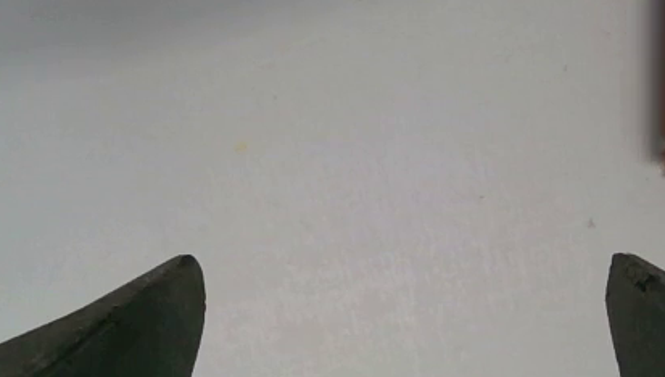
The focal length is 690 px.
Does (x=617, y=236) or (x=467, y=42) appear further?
(x=617, y=236)

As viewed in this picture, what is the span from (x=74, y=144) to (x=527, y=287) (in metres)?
0.206

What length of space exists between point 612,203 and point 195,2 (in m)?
0.211

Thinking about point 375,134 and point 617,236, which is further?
point 617,236

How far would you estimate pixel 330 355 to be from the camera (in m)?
0.307

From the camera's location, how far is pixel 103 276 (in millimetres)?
283

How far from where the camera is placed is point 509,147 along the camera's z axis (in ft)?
1.013

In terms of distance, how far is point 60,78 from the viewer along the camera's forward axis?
0.880 ft

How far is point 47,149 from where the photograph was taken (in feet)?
0.889

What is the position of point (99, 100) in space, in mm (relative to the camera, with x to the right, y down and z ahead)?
(-87, -33, 272)

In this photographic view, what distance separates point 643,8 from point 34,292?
290mm

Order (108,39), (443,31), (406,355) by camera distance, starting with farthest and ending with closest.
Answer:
(406,355) → (443,31) → (108,39)

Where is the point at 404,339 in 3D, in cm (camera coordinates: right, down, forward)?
(3.4, 6.9, 31.4)

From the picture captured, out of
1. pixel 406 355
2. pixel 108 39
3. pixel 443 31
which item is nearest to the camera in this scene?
pixel 108 39

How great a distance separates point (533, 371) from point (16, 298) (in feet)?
0.753

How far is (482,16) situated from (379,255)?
4.47 inches

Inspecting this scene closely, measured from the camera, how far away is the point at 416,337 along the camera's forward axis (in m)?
0.315

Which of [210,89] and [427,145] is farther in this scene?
[427,145]

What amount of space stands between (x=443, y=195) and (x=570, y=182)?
2.54 inches

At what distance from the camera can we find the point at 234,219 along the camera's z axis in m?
0.289

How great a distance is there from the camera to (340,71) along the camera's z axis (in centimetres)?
28.8

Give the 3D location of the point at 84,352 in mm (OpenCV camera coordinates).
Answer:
(-34, 23, 100)

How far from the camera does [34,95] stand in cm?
26.7
